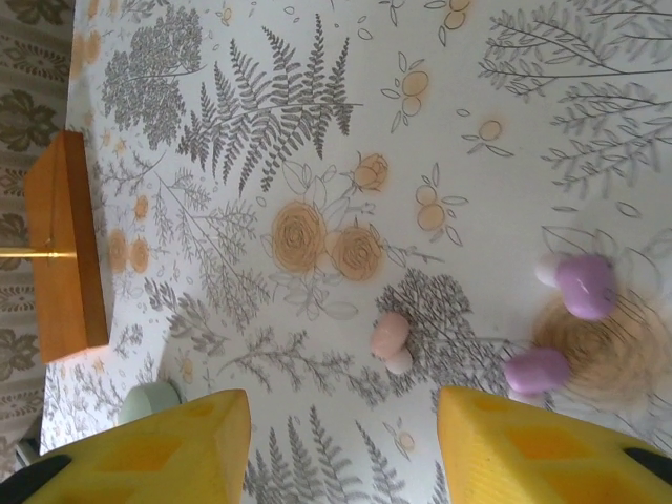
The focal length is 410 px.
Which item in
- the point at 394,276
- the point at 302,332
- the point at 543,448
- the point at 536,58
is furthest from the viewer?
the point at 302,332

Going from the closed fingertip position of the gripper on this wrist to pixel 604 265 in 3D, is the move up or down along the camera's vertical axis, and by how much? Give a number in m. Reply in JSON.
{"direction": "up", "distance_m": 0.031}

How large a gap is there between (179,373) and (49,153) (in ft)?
0.911

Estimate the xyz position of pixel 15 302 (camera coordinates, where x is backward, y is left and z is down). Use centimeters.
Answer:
(-49.7, 39.8, 6.3)

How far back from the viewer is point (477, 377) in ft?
0.549

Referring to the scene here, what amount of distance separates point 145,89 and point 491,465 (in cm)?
36.3

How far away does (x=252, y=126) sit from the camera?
251 millimetres

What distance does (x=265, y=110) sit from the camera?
0.245m

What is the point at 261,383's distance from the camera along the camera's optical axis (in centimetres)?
24.6

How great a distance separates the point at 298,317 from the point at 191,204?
125mm

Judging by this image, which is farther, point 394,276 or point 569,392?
point 394,276

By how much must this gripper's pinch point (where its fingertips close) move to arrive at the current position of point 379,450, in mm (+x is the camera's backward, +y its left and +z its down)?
(-102, -18, 60)

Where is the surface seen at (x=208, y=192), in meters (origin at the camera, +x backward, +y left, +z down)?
(-0.278, 0.089, -0.040)

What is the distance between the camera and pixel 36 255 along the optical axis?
397 millimetres

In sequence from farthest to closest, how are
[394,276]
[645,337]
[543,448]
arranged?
[394,276] → [645,337] → [543,448]

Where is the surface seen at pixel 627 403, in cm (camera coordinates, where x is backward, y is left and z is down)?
(-13.7, -9.7, 5.1)

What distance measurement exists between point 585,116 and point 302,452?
208 millimetres

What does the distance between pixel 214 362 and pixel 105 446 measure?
21.6 centimetres

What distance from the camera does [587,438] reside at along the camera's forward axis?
66 millimetres

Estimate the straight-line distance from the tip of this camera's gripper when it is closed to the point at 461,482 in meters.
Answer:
0.028

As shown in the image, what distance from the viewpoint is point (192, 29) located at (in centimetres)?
29.1

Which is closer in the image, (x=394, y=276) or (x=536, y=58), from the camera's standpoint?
(x=536, y=58)

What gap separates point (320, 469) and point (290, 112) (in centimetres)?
19.7

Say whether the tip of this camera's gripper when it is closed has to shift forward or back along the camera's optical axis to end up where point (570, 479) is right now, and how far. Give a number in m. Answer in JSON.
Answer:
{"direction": "back", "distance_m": 0.035}

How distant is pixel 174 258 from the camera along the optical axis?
0.303 m

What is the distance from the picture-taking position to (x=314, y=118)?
0.726 ft

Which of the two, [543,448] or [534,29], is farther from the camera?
[534,29]
